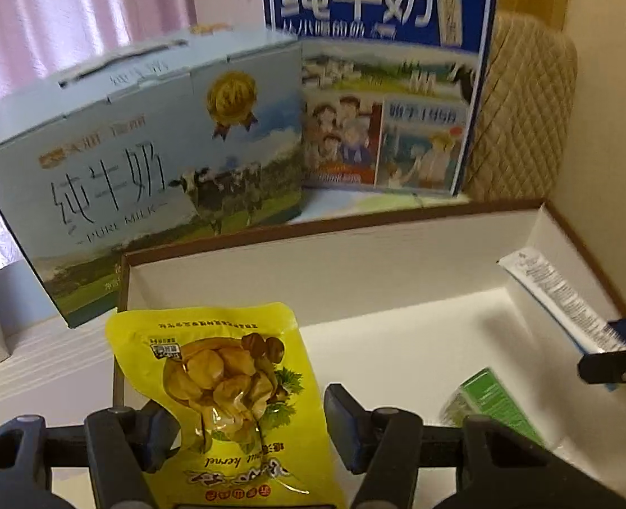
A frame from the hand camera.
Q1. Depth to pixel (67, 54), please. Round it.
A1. 96 cm

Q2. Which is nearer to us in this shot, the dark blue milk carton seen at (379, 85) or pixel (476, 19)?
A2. Pixel (476, 19)

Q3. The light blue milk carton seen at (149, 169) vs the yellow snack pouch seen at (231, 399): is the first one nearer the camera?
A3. Nope

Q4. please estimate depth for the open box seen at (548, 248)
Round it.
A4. 33 cm

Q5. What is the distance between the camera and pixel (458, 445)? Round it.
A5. 9 cm

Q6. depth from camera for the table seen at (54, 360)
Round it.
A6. 33 cm

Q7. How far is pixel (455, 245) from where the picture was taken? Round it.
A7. 34 cm

